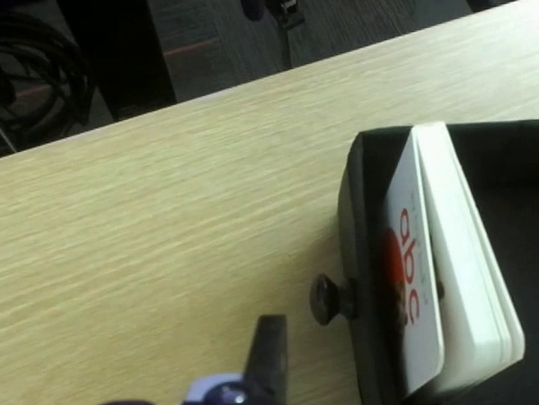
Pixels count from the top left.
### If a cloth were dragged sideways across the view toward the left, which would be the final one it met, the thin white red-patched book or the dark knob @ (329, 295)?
the dark knob

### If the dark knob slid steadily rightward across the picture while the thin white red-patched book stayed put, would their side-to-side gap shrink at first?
yes

